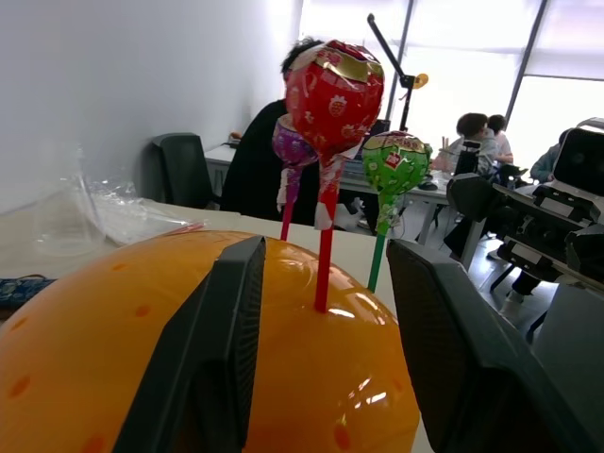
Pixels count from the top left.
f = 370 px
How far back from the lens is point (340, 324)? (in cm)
13.1 centimetres
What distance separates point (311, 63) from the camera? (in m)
0.102 metres
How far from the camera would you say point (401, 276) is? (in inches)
3.8 inches
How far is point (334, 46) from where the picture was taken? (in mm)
104 millimetres
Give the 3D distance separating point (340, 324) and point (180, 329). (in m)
0.076 metres
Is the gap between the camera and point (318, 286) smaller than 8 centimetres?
no
